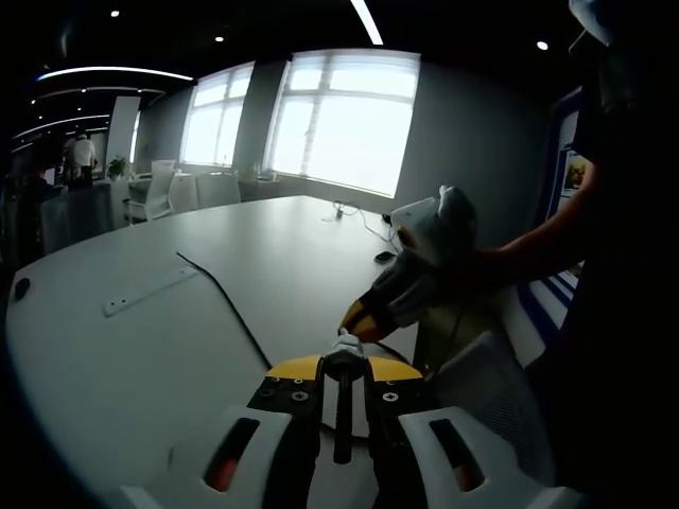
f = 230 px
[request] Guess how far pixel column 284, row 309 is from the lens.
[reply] 19.1 in
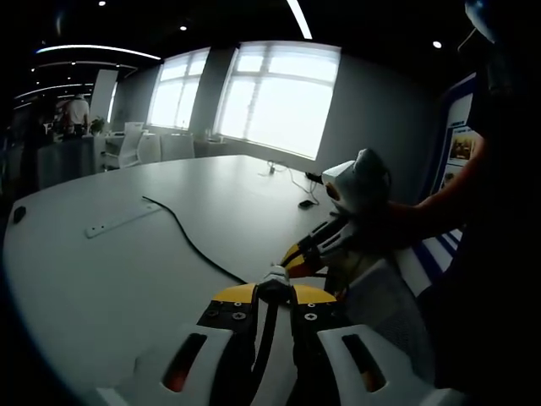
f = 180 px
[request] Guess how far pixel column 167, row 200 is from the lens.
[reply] 24.1 in
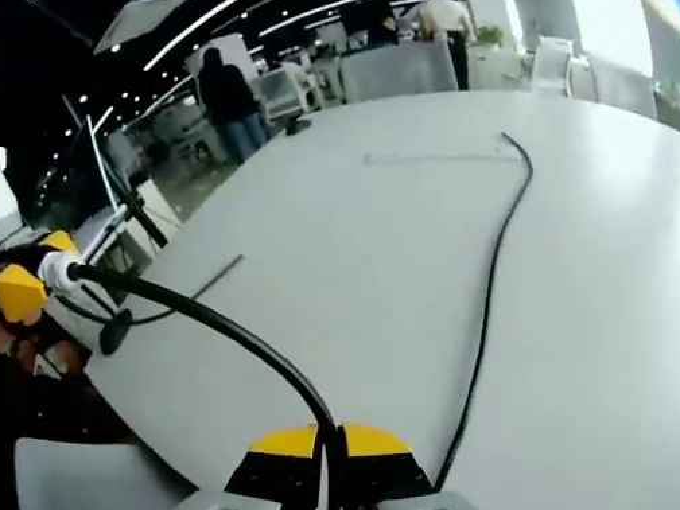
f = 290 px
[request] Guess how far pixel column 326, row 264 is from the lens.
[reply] 14.1 in
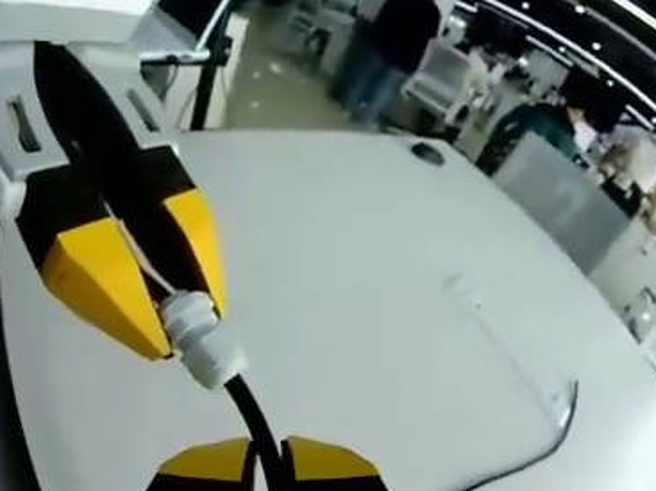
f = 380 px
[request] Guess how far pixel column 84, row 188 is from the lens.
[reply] 3.8 in
